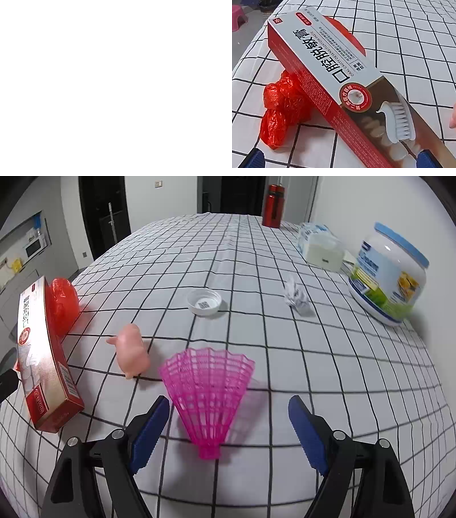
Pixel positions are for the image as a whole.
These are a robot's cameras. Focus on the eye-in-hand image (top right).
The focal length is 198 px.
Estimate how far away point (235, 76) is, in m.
0.238
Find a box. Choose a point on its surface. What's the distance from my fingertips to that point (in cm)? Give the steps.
Where the fingertips would meet: pixel (341, 147), depth ≈ 13.1 cm
Box: pixel (357, 106), depth ≈ 14.1 cm
Ahead = object depth - fingertip depth = 14.1 - 13.1 = 1.0 cm
Right of the fingertips ≈ 1.1 cm
Down from the fingertips ≈ -2.8 cm
Straight-line distance = √(ahead² + right² + down²) = √(1.0² + 1.1² + (-2.8)²) = 3.2 cm
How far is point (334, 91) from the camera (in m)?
0.141
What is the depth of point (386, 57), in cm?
27.6
